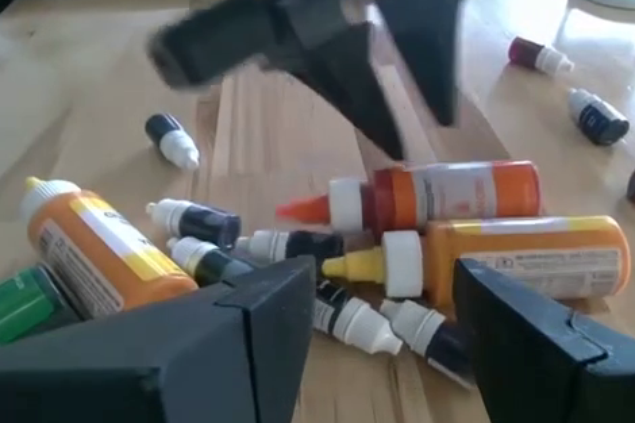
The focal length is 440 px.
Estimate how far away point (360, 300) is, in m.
0.173
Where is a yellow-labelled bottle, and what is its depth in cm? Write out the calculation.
Pixel: (564, 253)
Edge pixels: (324, 273), (628, 256)
Apparent span = √((628 - 324)² + (273 - 256)²) = 304 px
Physical span ≈ 12.4 cm
Distance = focal length × physical span / apparent span = 440 × 12.4 / 304 = 17.9 cm
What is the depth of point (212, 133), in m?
0.281
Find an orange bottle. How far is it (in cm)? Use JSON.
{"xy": [119, 275], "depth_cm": 16.1}
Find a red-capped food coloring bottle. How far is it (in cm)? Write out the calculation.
Pixel: (414, 196)
Edge pixels: (279, 215), (537, 182)
Apparent span = √((537 - 279)² + (215 - 182)²) = 260 px
Physical span ≈ 12.1 cm
Distance = focal length × physical span / apparent span = 440 × 12.1 / 260 = 20.5 cm
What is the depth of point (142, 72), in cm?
34.0
